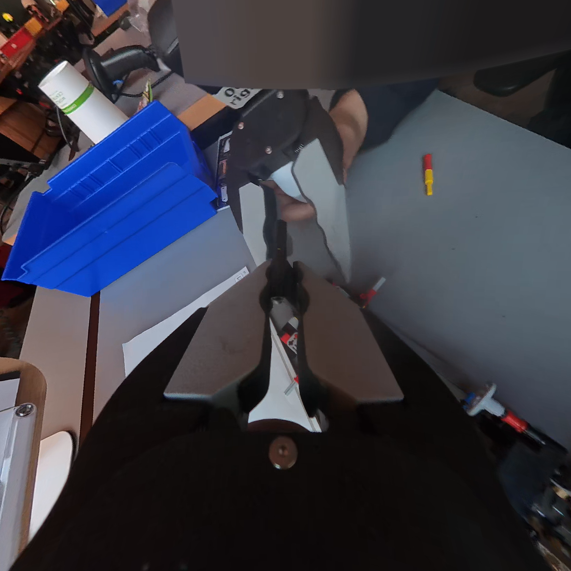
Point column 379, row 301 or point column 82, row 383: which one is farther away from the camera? point column 82, row 383
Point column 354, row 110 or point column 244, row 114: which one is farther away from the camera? point column 354, row 110
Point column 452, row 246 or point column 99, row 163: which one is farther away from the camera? point column 99, row 163
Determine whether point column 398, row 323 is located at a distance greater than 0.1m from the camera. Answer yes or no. yes
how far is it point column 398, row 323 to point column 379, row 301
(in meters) 0.026m
